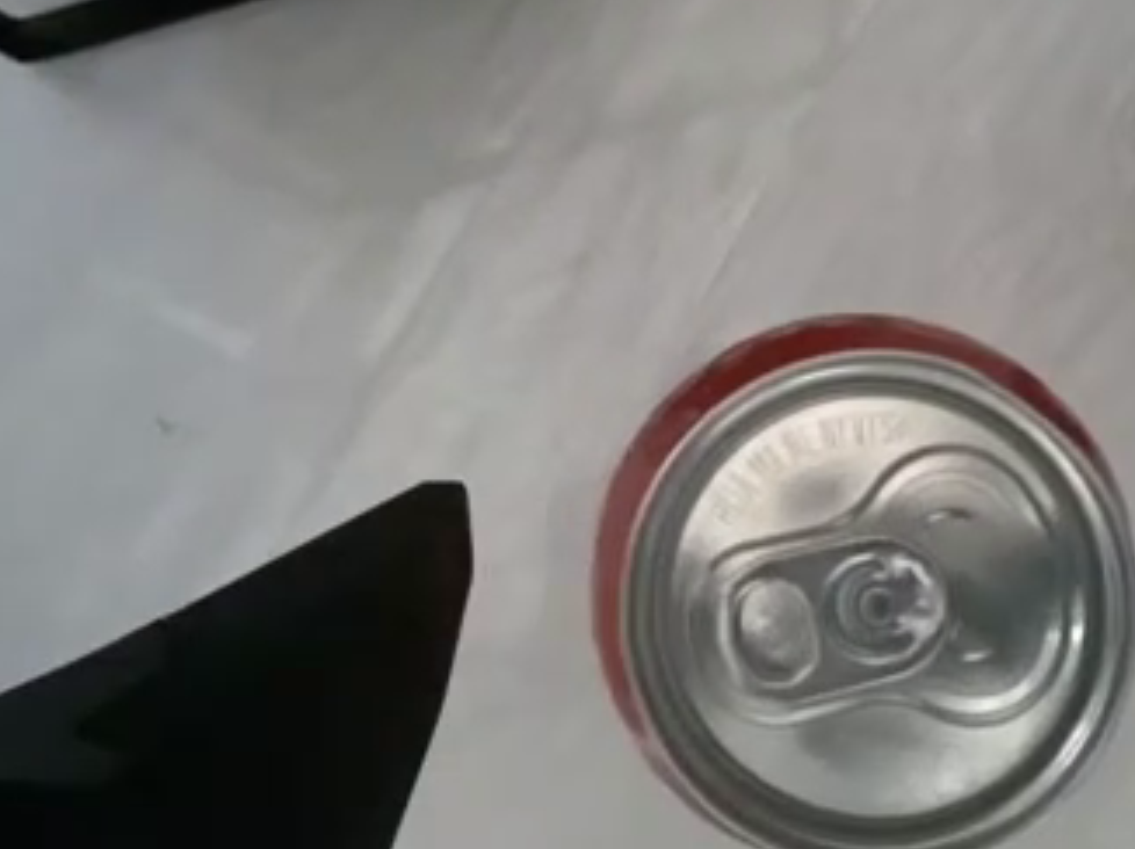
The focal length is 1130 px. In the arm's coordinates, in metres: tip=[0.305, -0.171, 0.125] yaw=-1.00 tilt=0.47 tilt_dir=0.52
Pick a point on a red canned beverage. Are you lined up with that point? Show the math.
Red canned beverage: pixel (865, 617)
Going straight down, the gripper lands at: (819, 524)
Error right in the image: about 0.005 m
Error up in the image: about -0.009 m
Image right, in the arm's axes = (cos(yaw), sin(yaw)) = (cos(-1.00), sin(-1.00)) = (0.540, -0.841)
Image up, in the arm's axes = (-sin(yaw), cos(yaw)) = (0.841, 0.540)
Move = error right * image right + error up * image up = 0.005 * (0.540, -0.841) + (-0.009) * (0.841, 0.540) = (-0.005, -0.009) m
Target = tip + move = (0.305, -0.171) + (-0.005, -0.009) = (0.300, -0.180) m
Distance to move = sqrt((-0.005)^2 + (-0.009)^2) = 0.010 m
Lined up (within 0.02 m)? 0.010 < 0.02, so yes
